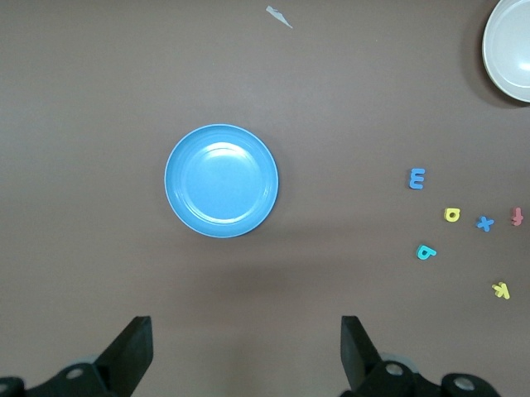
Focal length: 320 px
up or down in the cam view to aim at the blue plate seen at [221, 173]
Answer in a sentence.

It has to go up to point at the blue plate.

Would the hand remain short of the blue plate following a 0.2 m forward move along its axis?

Yep

Is the blue plate on the left or right of the gripper as seen in the photo? Tell me briefly.

Hmm, left.

